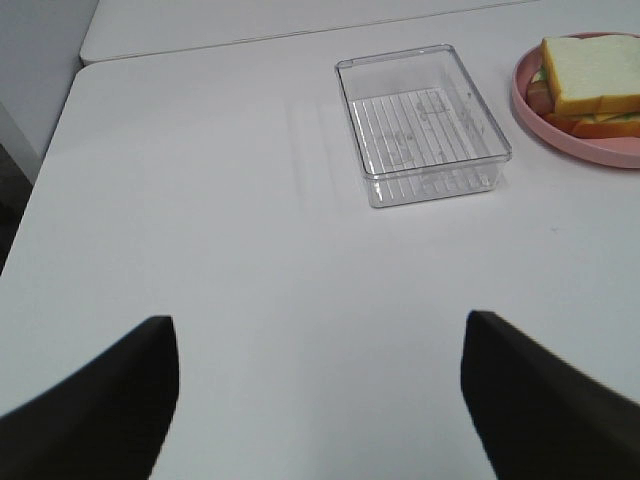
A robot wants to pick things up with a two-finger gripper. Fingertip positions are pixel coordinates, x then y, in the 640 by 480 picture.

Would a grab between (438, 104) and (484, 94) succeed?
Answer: Yes

